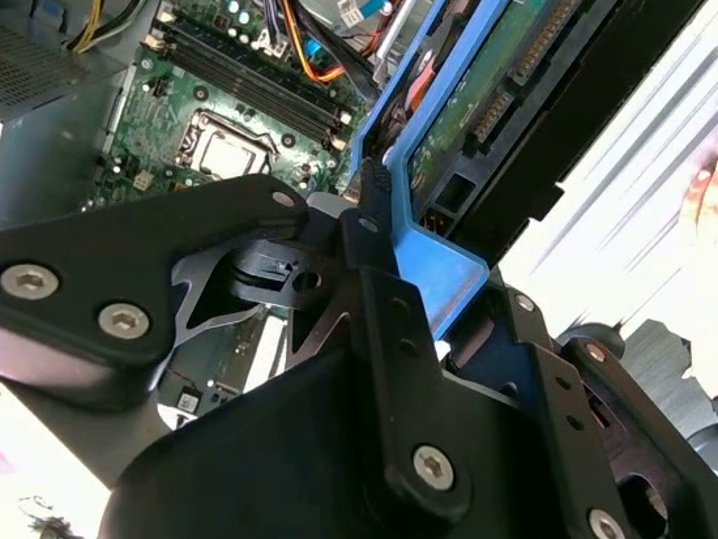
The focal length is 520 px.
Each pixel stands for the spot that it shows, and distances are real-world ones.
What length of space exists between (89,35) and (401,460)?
15.87 inches

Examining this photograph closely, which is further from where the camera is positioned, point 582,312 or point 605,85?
point 582,312

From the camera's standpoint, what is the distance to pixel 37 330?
0.07 meters

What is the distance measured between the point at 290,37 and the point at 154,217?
273 mm

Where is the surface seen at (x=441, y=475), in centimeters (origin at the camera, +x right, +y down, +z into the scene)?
(1.1, 2.6, 6.6)

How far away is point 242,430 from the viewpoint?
0.220ft

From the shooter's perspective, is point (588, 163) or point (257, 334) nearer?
point (588, 163)

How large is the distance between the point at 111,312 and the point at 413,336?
0.05 metres

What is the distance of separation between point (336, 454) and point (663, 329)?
68.53 inches

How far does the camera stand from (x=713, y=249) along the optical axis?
0.42m

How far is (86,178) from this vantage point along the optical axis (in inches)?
17.34

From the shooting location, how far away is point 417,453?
0.07m

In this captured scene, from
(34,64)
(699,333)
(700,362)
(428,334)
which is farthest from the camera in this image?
(700,362)

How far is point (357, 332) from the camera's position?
8.8 centimetres

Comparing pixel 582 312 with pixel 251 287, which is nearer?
pixel 251 287

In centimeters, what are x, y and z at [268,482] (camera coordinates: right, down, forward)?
(-1.1, 2.5, 6.3)

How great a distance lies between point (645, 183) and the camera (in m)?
0.44

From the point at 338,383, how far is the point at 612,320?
0.51m

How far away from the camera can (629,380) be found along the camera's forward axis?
0.375 feet

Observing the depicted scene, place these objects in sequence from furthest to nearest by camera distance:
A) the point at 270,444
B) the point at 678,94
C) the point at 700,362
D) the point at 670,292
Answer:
the point at 700,362 → the point at 670,292 → the point at 678,94 → the point at 270,444

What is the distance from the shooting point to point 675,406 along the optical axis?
1.69 meters

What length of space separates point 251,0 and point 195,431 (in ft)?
1.21

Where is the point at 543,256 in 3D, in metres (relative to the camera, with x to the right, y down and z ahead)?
(0.174, -0.012, 0.479)
